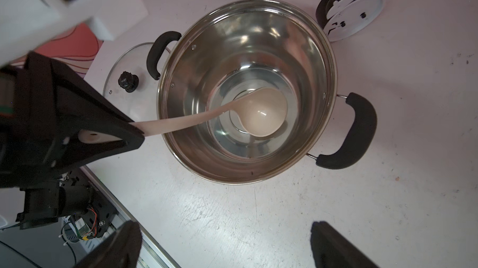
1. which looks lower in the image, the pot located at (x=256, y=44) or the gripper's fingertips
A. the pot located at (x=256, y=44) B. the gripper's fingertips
B. the gripper's fingertips
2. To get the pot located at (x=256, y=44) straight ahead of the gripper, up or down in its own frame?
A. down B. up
B. up
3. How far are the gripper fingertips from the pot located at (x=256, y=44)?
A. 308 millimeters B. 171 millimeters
A. 308 millimeters
